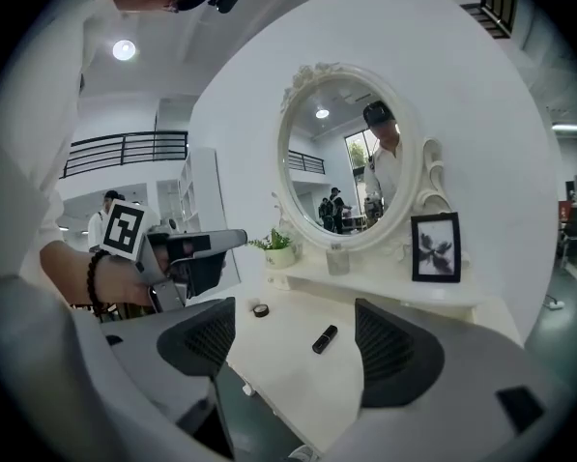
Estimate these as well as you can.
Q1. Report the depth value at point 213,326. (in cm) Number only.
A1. 6.1

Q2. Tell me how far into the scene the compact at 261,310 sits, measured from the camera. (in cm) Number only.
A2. 43.0

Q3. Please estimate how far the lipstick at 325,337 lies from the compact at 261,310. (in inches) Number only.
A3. 9.0

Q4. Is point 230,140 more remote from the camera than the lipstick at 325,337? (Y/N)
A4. Y.

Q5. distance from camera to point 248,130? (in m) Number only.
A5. 0.810

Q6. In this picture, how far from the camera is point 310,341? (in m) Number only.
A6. 0.291

